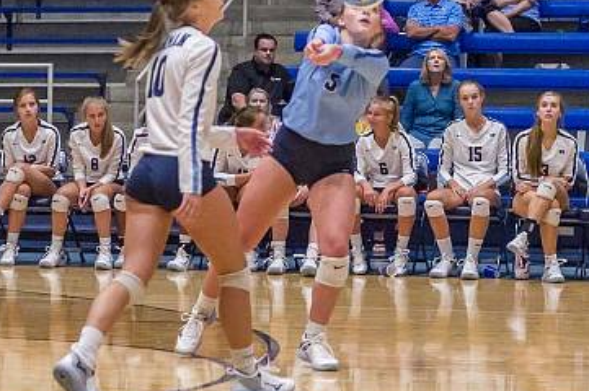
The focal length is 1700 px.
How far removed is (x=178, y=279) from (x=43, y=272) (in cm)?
123

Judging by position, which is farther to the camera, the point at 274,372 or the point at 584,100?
the point at 584,100

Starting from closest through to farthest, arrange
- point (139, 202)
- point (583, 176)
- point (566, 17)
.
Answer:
point (139, 202)
point (583, 176)
point (566, 17)

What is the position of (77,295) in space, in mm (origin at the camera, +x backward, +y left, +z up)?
(-11849, 1495, -691)

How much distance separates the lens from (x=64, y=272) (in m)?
13.8

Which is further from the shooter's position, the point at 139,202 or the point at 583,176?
the point at 583,176

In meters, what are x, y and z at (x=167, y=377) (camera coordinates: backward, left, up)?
(-7.78, 0.58, -0.82)

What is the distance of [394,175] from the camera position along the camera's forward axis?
552 inches

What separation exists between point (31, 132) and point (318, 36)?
787cm

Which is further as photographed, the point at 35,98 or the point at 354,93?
the point at 35,98

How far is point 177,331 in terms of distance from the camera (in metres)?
9.59

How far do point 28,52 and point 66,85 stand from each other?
4.21 ft

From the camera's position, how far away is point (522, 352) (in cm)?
877

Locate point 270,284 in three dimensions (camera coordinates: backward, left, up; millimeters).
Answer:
(-12920, 184, -673)

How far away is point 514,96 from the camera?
1633cm

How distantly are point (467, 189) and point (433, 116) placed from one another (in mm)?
1182

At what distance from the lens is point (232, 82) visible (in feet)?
49.9

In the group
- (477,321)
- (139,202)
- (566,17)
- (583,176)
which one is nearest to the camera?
(139,202)

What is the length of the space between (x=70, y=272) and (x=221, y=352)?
5.46 m

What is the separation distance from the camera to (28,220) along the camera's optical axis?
54.4 ft

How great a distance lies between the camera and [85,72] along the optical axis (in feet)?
58.0

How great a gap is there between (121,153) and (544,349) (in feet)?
21.4

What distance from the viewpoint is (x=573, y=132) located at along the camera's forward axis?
15460 mm
